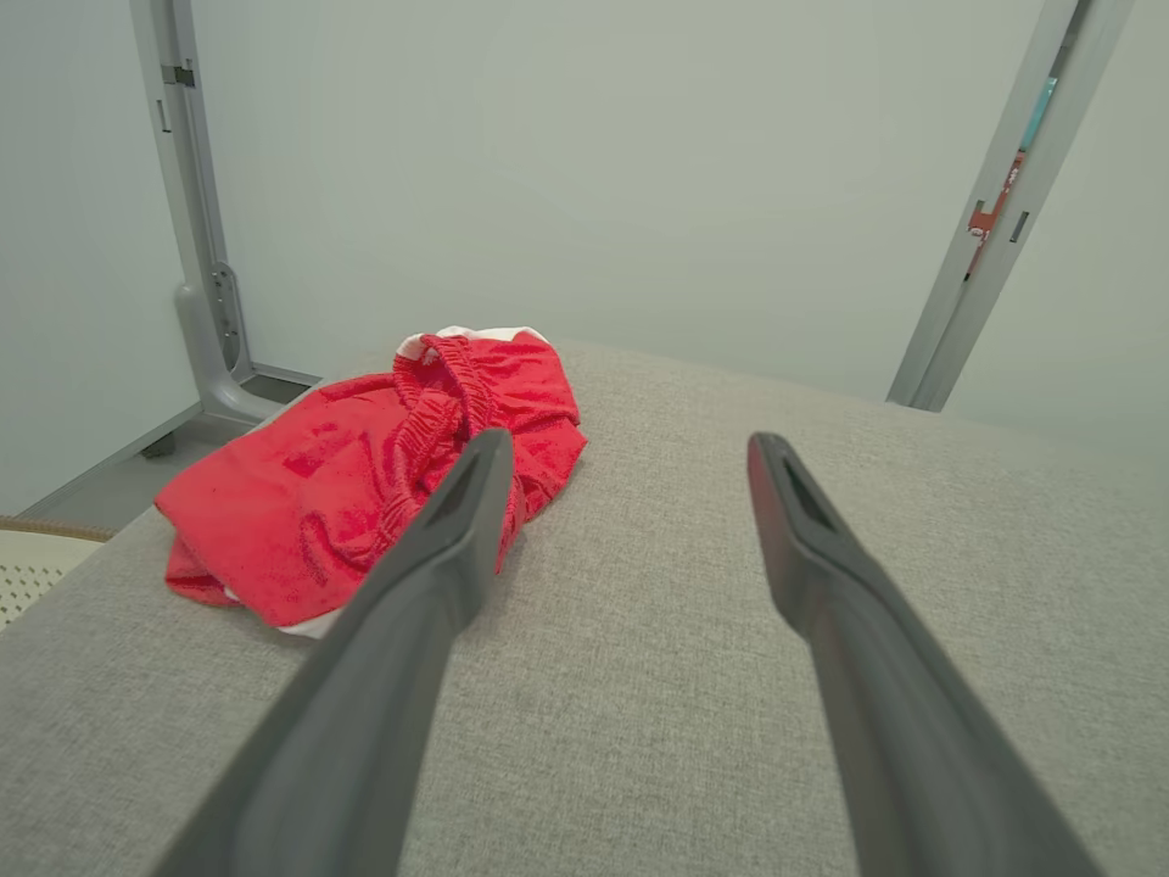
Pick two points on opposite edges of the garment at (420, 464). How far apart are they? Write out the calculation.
Actual span ≈ 20.2 cm
Edge pixels: (169, 560), (576, 406)
Span in pixels = √((576 − 169)² + (560 − 406)²) = 435 px
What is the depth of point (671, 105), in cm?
66.7
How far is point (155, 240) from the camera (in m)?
0.704
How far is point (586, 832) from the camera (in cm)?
18.5
